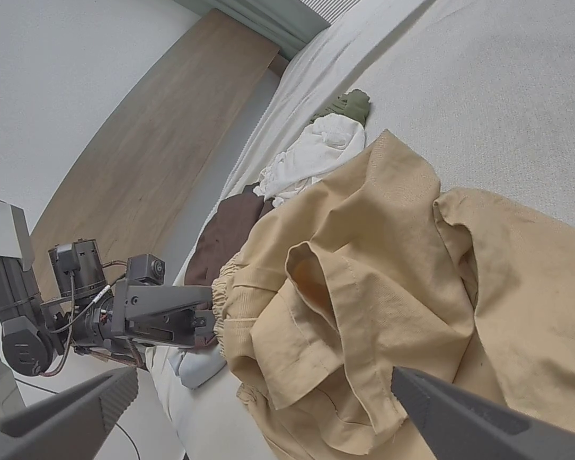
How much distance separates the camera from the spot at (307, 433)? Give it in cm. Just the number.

19.8

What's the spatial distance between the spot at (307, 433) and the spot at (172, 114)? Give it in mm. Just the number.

1026

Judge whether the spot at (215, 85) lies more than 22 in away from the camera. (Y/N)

Y

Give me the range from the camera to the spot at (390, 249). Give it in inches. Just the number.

7.1

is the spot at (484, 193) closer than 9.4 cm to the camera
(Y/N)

N

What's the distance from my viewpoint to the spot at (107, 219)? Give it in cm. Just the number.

74.9

